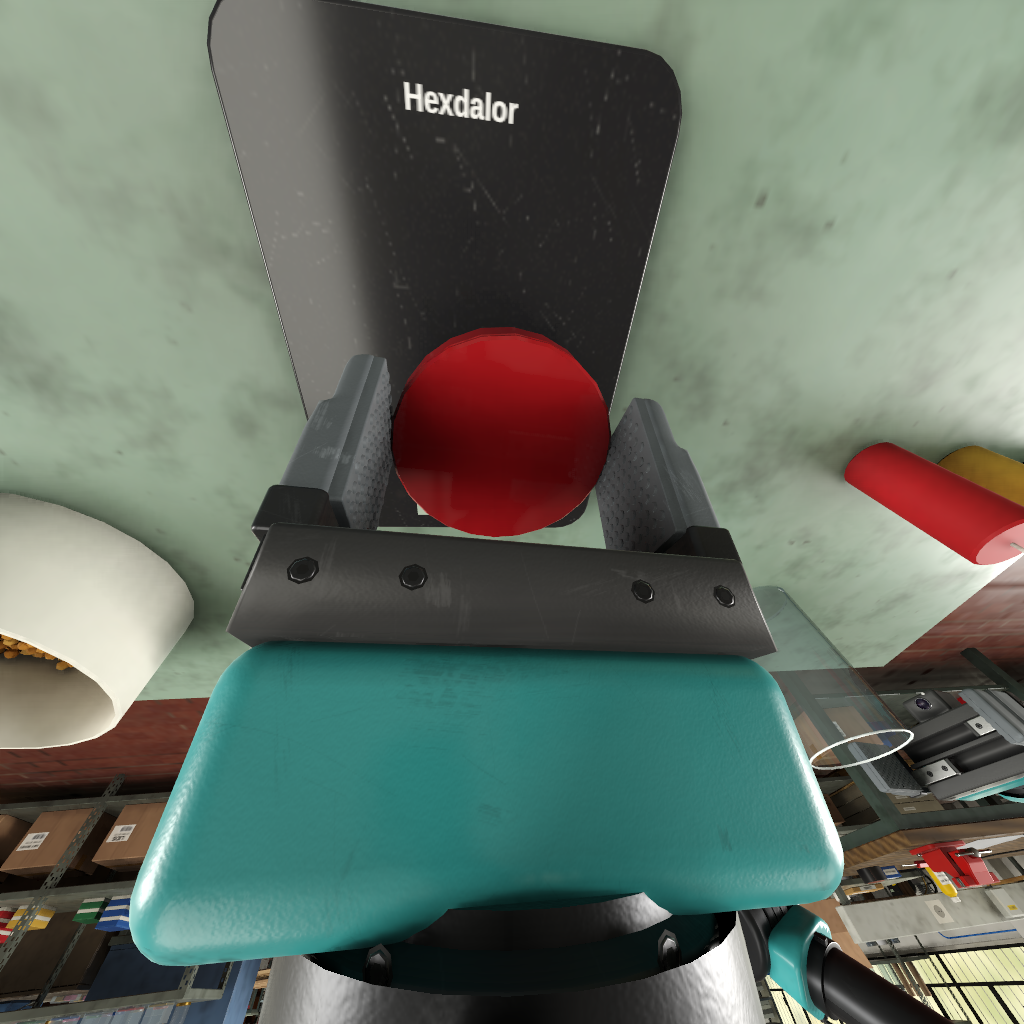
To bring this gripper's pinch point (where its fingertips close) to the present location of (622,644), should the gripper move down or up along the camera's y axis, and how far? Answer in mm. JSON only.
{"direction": "down", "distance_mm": 55}

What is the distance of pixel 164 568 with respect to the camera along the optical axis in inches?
10.41

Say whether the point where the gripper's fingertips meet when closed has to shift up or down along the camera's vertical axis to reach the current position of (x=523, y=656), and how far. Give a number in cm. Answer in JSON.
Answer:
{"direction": "down", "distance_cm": 5.5}

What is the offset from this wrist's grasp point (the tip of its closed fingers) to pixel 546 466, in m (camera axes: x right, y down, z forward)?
(0.015, 0.015, 0.005)

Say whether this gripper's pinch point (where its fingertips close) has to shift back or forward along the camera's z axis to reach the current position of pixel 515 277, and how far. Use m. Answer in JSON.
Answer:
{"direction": "forward", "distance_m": 0.037}

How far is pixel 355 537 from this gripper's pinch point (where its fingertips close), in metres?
0.077

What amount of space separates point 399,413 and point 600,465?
73 millimetres

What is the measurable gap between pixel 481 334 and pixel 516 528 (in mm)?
73

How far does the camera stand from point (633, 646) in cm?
6.3

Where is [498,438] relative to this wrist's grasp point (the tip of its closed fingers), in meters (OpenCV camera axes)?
(-0.003, 0.006, -0.003)

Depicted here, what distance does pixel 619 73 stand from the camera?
5.14 inches

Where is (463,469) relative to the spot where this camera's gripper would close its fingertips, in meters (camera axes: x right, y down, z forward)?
(-0.016, 0.016, 0.003)

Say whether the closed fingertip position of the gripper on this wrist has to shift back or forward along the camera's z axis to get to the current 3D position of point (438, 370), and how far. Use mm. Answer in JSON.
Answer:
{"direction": "back", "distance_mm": 19}

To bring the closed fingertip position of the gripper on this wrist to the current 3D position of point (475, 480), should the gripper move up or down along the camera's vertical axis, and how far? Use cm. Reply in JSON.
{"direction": "down", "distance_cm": 2.0}

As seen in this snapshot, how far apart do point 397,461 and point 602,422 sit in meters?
0.072

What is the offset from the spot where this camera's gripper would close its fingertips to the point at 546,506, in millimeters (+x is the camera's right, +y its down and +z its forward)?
(16, 29, 16)

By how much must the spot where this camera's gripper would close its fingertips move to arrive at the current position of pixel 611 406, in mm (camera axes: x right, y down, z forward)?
(59, -29, 79)

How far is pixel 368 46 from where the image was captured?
4.80 inches

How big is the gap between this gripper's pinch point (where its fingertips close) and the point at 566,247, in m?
0.095

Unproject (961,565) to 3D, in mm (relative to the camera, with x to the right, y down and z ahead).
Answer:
(444, 53, 357)
